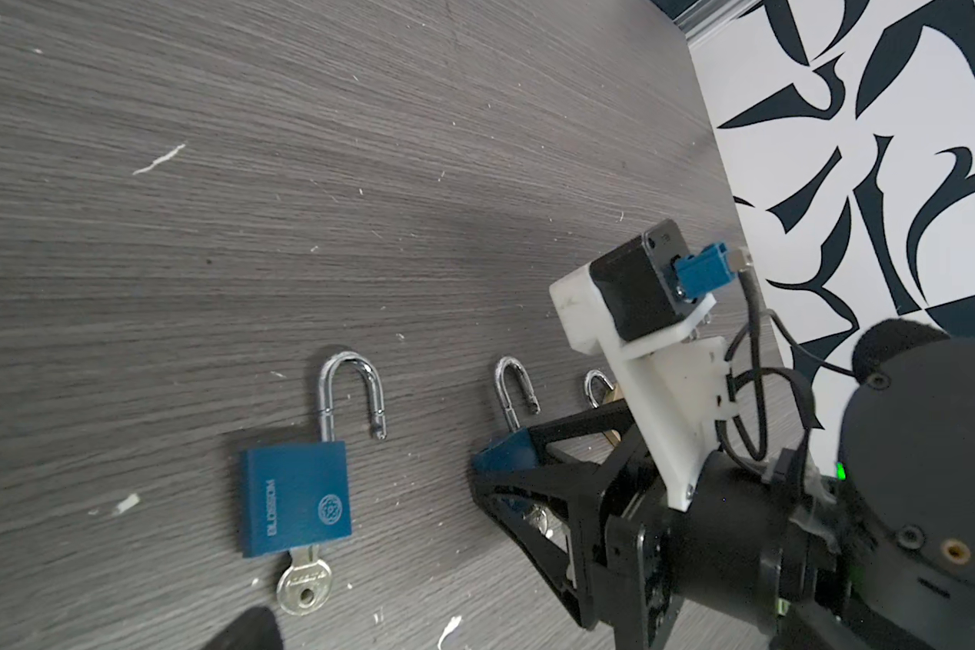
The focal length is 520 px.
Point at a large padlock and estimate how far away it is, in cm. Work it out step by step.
Position in the image: (294, 478)
Edge pixels: (243, 454), (348, 492)
Size in the image = sqrt((348 - 243)^2 + (492 - 454)^2) = 112 px
Actual size ≈ 3.9 cm
Depth = focal length * actual size / size in the image = 520 * 3.9 / 112 = 18.1 cm
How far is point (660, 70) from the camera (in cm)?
63.3
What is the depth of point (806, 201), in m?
0.714
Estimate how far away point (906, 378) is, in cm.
13.3
